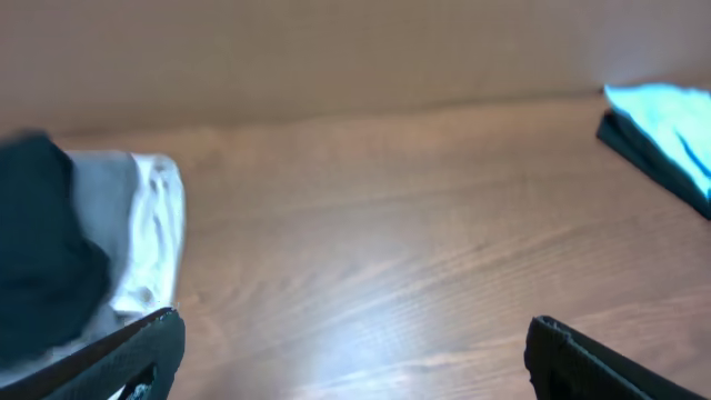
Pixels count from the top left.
(1) Estimate how far from the lens the black garment seen at x=52, y=262 is. (Unit: mm) Roughly is fine. Answer in a sentence.
Solution: It's 303 millimeters away.
(2) Which way must you shift to be aligned with the black garment seen at x=52, y=262: left or right? Tell me briefly.
Solution: Looks like left.
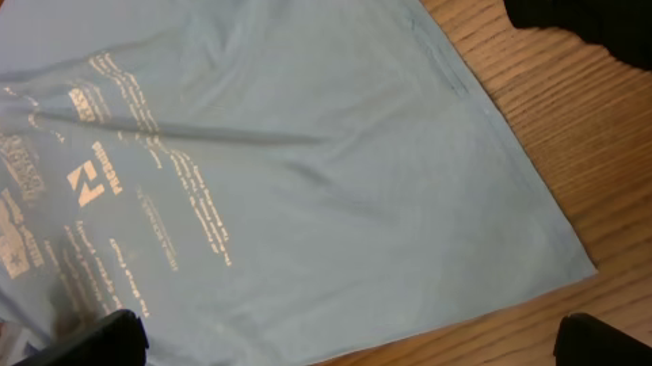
(3) Estimate how far from the lens the grey-beige garment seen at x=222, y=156 is. (Unit: mm) Roughly is fine. Answer in a sentence.
Solution: It's 376 millimeters away.
(4) Which way must you shift to be aligned with the grey-beige garment: left or right? Tell me briefly.
Solution: Looks like left.
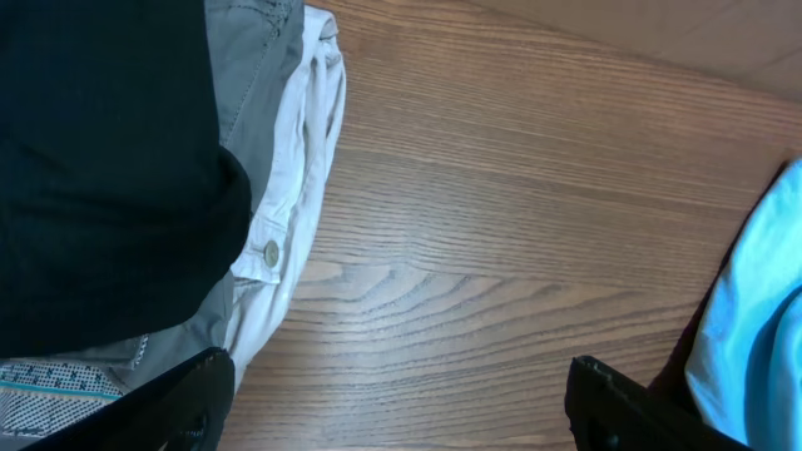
(5) Estimate how far from the lens the black garment seen at x=127, y=192 is. (Unit: mm) Roughly is fine. Answer in a sentence.
Solution: It's 160 millimeters away.
(6) Which way must you shift to be aligned with the black garment seen at x=127, y=192: left or right? Tell me briefly.
Solution: Looks like left.
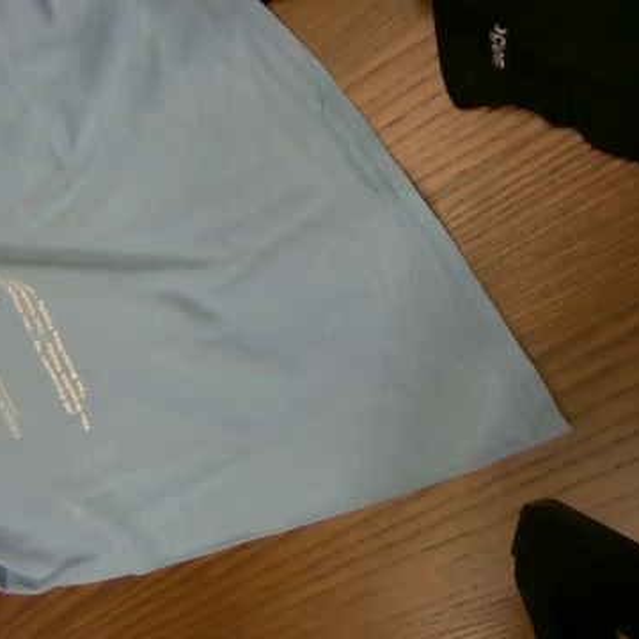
(7) Estimate how far from the lens the grey-beige garment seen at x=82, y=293 is. (Unit: mm) Roughly is fine. Answer in a sentence.
Solution: It's 374 millimeters away.
(8) Which way must you shift to be aligned with the grey-beige garment: left or right? Tell me briefly.
Solution: Looks like left.
